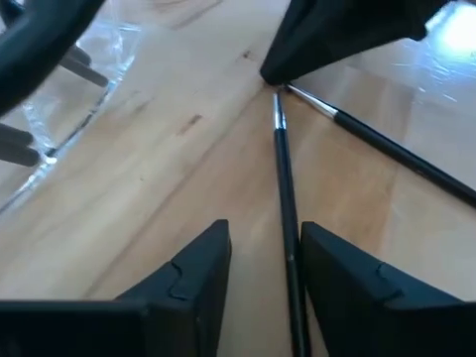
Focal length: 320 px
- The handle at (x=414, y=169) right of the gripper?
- yes
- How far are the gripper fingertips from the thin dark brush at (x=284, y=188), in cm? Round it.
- The gap from the gripper tips to the thin dark brush at (x=284, y=188) is around 3 cm.
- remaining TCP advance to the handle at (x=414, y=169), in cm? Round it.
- The approach-axis offset between the TCP and the handle at (x=414, y=169) is 4 cm.
